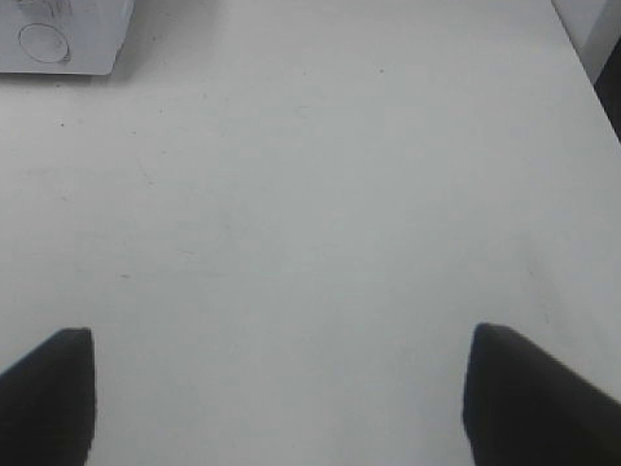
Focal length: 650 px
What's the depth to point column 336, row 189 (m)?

around 0.467 m

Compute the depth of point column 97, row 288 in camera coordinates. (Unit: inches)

around 15.9 in

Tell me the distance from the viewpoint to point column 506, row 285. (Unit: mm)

around 427 mm

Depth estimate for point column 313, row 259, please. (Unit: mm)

around 428 mm

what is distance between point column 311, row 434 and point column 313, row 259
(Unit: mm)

around 115 mm

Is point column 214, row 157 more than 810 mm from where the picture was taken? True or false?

false

